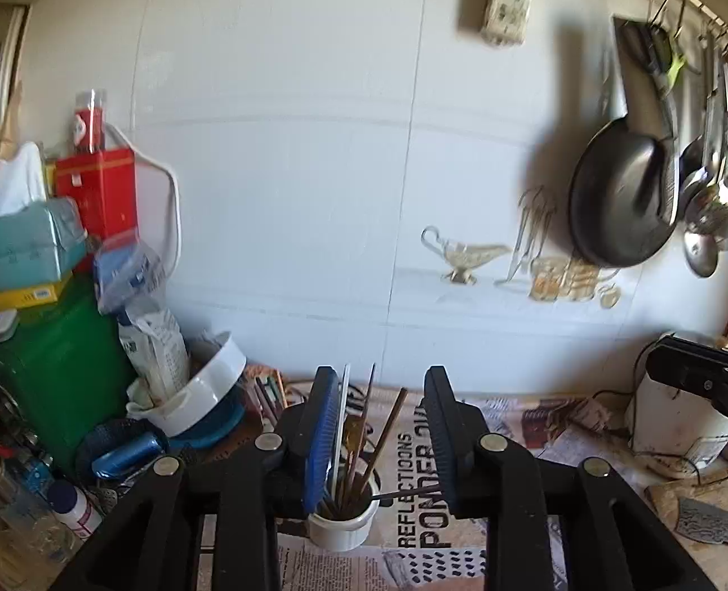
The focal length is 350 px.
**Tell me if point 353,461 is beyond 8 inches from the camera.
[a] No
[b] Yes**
b

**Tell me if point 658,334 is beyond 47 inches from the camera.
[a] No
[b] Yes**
a

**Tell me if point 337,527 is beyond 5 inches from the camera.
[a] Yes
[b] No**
a

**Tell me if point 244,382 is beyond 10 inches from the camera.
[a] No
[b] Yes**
b

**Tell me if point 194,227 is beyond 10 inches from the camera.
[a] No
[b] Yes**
b

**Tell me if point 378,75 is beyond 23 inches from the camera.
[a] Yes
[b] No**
b

